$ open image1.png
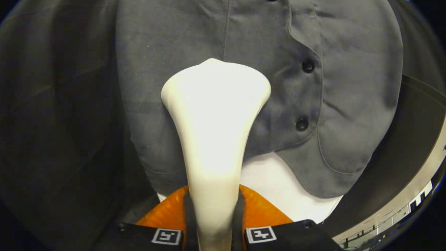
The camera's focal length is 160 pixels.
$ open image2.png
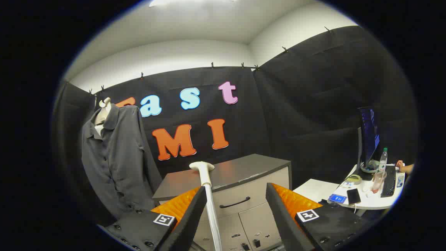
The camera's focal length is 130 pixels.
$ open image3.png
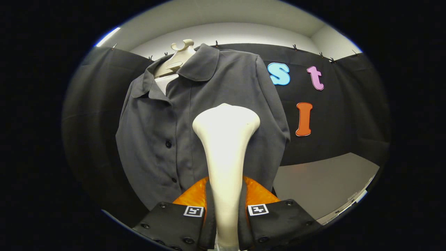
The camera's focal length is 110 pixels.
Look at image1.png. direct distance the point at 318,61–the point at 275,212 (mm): 189
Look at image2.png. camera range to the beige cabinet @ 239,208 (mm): 372
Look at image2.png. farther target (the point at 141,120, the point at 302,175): point at 302,175
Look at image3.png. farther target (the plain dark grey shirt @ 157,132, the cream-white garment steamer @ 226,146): plain dark grey shirt
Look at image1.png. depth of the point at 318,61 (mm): 162
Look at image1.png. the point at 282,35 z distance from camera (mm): 158
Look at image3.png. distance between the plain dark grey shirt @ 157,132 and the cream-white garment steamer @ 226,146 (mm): 178
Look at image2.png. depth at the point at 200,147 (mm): 1201
